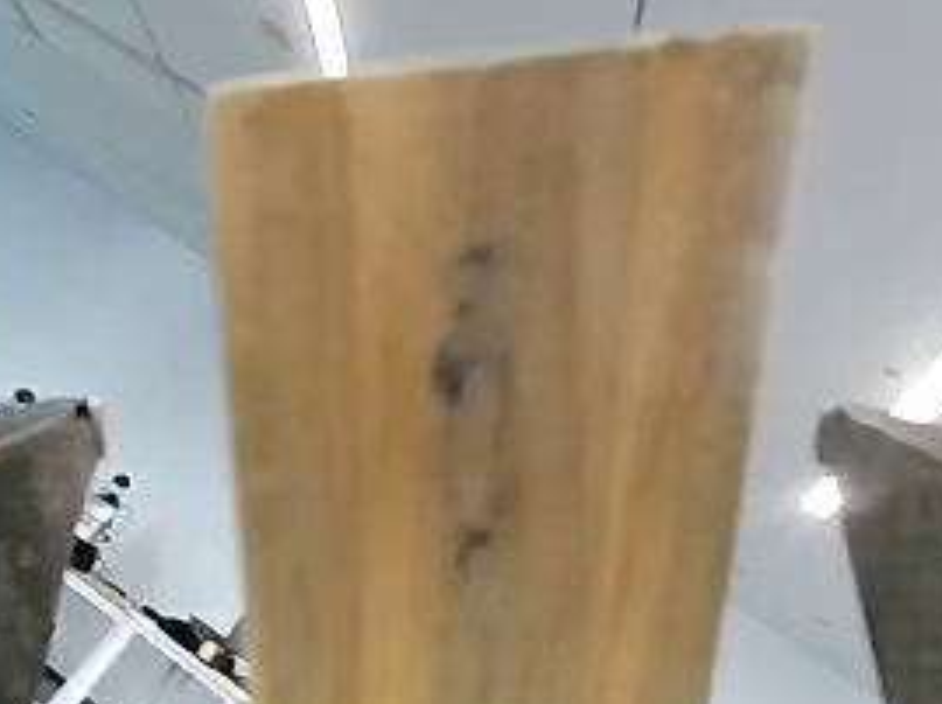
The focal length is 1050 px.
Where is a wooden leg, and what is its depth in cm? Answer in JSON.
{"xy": [492, 267], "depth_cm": 8.2}
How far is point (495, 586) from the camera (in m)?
0.09
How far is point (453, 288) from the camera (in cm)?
8.2
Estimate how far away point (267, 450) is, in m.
0.09
